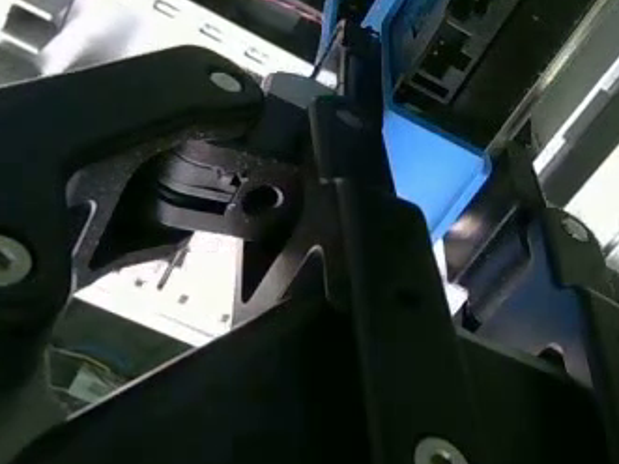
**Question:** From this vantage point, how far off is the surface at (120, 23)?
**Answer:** About 20.0in

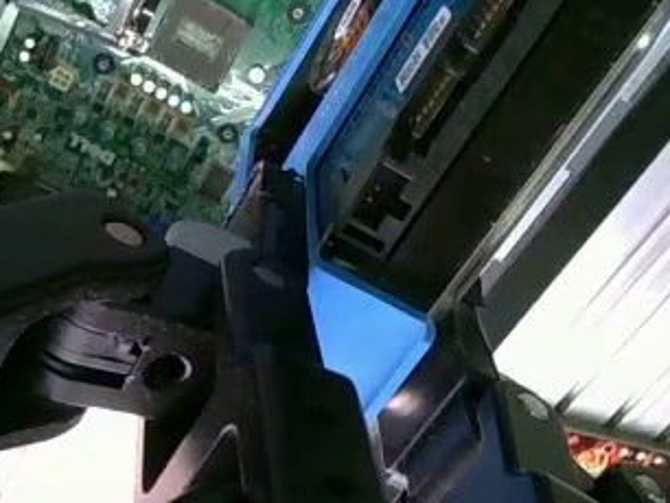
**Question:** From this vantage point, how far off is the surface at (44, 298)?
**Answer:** About 3.6in

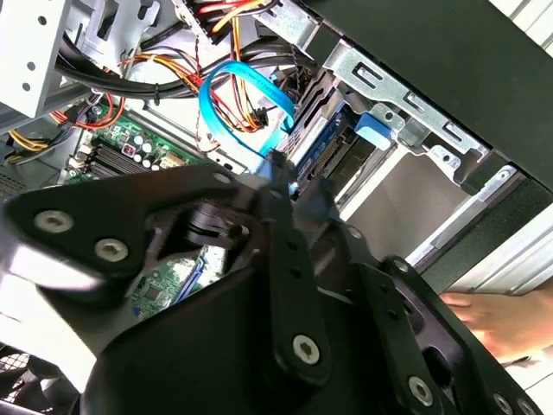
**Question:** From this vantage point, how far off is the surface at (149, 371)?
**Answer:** About 2.2in

